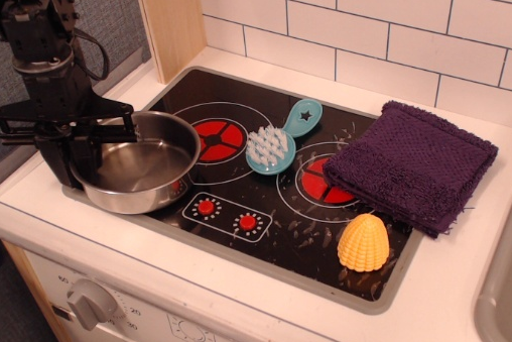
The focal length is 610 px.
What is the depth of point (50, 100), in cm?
42.9
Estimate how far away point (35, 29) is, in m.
0.39
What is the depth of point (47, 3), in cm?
40.0
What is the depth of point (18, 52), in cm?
40.2
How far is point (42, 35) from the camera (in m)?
0.40
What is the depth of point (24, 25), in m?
0.39
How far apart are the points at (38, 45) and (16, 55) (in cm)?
1.7
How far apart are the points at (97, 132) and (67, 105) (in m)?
0.03
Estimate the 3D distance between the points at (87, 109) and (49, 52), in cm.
5.4
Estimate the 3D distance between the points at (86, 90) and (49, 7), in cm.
7.6
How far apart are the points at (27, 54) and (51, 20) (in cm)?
2.8
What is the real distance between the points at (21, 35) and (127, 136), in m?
0.10
